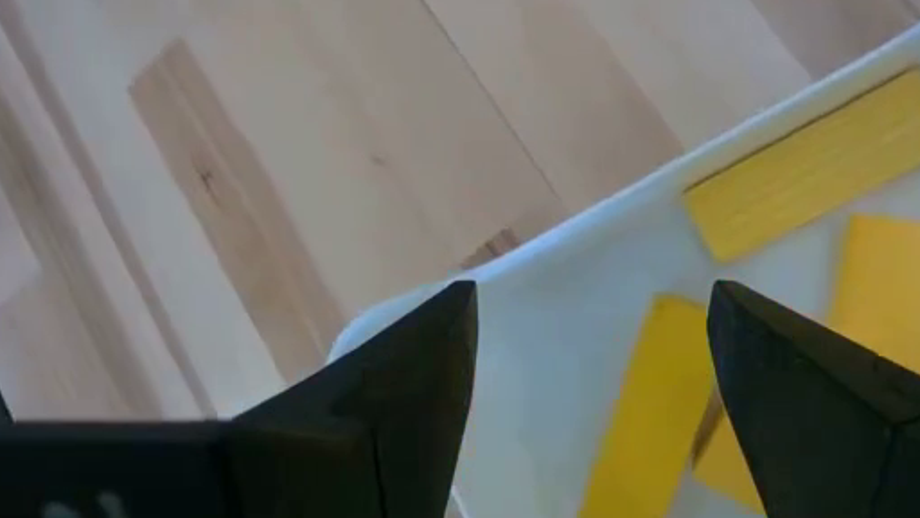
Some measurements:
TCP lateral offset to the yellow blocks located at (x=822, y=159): Right: 7 centimetres.
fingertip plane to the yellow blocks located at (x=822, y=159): 7 centimetres.
